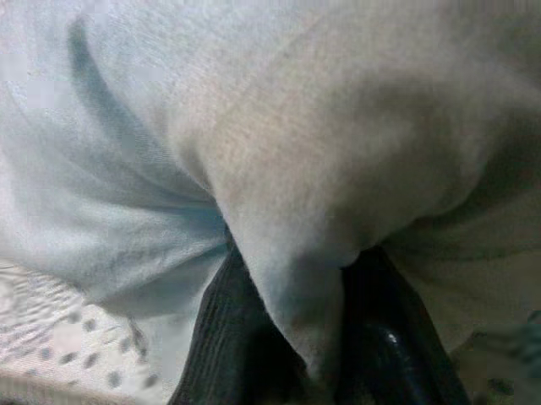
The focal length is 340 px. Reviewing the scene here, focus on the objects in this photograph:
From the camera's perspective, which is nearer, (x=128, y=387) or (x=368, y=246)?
(x=368, y=246)

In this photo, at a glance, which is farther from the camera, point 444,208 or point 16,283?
point 16,283

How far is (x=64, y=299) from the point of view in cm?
23.0

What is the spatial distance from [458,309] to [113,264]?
0.103 metres

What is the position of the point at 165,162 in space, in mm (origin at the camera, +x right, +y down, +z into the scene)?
(-23, -8, 72)

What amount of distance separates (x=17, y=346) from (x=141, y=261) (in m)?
0.185

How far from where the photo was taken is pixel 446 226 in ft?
0.247

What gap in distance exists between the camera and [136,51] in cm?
6.0

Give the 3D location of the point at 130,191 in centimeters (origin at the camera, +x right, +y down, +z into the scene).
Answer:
(-3.7, -0.2, 8.9)

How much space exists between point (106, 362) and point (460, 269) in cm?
19.5

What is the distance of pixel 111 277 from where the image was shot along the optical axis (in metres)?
0.109

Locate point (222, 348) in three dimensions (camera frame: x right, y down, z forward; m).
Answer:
(-0.008, 0.024, 0.055)

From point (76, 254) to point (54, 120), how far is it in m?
0.047

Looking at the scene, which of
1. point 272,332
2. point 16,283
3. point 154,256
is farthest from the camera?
point 16,283

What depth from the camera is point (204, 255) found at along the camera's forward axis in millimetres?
98

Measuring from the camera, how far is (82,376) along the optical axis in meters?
0.196

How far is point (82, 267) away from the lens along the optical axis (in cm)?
11.1

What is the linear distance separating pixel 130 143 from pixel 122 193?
0.075 feet

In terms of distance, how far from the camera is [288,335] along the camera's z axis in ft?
0.194

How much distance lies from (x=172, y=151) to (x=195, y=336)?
0.109 feet

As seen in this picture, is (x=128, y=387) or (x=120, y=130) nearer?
(x=120, y=130)

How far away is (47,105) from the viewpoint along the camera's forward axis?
8.1 centimetres

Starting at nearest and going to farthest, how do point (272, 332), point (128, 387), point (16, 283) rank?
point (272, 332) → point (128, 387) → point (16, 283)
